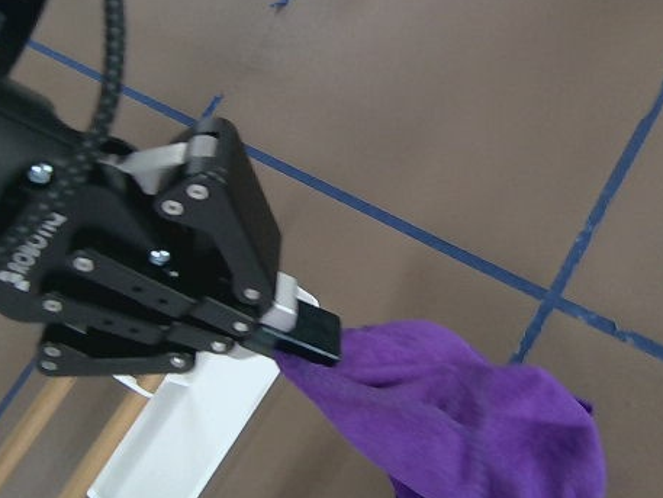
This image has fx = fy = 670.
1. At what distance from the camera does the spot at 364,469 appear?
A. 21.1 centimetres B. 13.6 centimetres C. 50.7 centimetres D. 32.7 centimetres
C.
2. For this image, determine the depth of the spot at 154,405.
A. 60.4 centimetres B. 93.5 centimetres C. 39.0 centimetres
A.
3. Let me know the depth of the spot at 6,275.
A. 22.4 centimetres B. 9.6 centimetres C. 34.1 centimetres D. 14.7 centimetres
A.
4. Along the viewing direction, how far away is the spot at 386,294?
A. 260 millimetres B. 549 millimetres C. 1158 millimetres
B.
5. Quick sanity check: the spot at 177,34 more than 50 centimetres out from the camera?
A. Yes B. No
A.
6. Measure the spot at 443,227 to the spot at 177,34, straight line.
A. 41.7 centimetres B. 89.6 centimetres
A.
